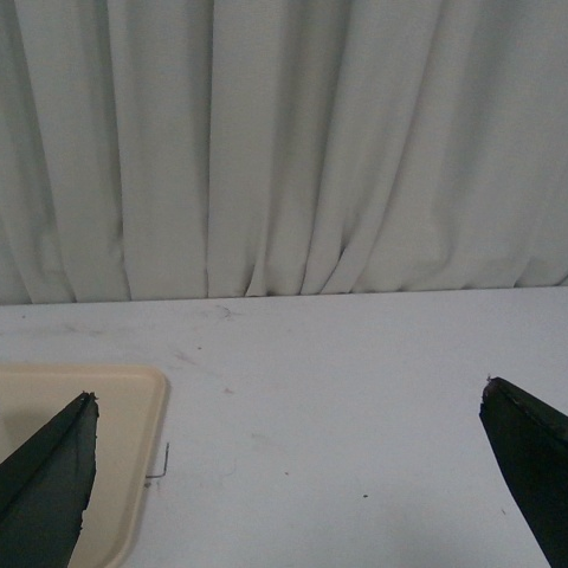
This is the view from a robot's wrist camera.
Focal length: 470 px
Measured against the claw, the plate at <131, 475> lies left.
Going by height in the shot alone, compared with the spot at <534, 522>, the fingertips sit higher.
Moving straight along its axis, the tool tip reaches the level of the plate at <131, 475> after 7.2 inches.
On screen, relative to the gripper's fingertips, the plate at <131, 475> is lower.
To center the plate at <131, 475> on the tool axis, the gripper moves 3.6 inches to the left and 10.1 inches down.
